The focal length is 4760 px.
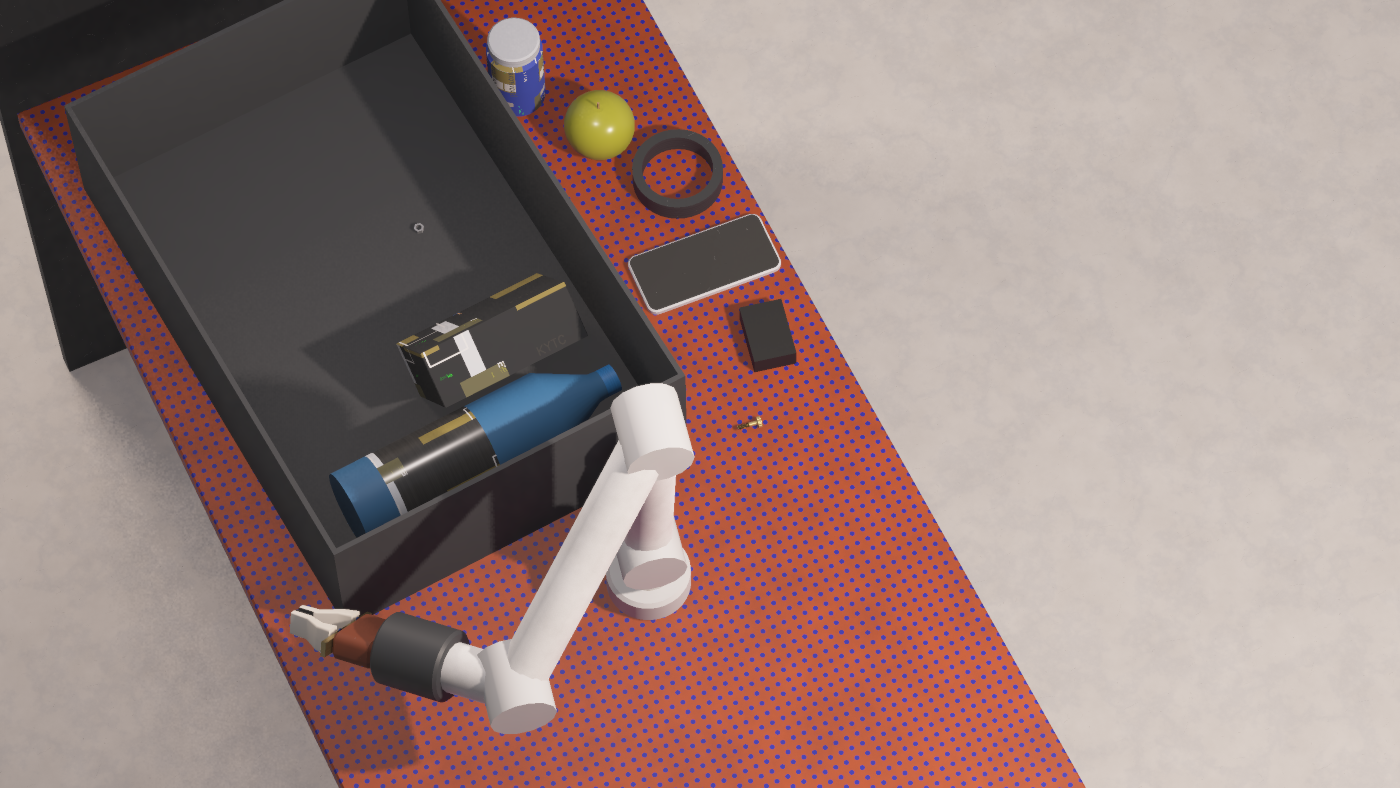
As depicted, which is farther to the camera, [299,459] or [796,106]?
[796,106]

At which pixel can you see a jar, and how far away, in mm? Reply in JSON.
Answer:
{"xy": [517, 64], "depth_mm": 5031}

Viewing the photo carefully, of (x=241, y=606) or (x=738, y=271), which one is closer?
(x=738, y=271)

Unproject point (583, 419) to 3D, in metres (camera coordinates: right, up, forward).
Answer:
(-0.120, -0.026, 4.892)

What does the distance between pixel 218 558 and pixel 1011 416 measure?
95.8 centimetres

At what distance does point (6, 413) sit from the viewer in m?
5.698

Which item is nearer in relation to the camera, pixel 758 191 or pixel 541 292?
pixel 541 292

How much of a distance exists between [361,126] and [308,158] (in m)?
0.068

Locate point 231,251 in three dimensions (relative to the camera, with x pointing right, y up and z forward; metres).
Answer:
(-0.497, 0.151, 5.048)

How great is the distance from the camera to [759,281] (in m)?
5.029

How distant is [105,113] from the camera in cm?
498.2

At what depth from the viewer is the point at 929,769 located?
4765 mm

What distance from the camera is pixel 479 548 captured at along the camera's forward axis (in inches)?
191.20

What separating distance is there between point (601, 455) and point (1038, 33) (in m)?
1.327

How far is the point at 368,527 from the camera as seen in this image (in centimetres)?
481.7

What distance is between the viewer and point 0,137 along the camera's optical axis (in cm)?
587.8

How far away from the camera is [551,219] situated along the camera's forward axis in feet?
16.326

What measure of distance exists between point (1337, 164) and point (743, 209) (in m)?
1.073
